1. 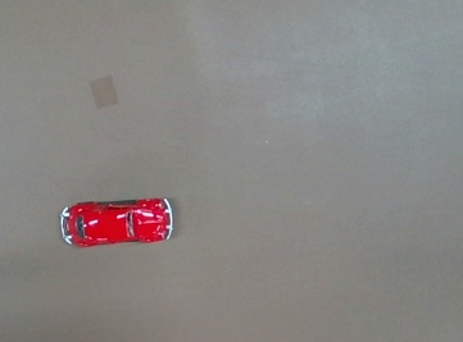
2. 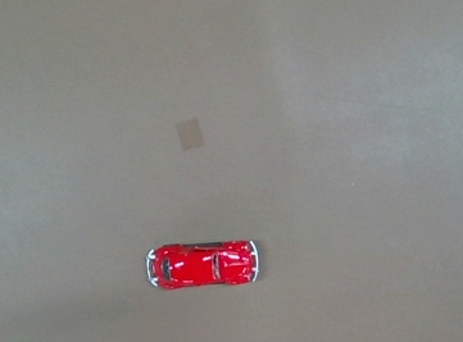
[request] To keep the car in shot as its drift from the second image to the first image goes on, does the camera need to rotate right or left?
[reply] left
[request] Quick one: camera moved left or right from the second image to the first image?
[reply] right
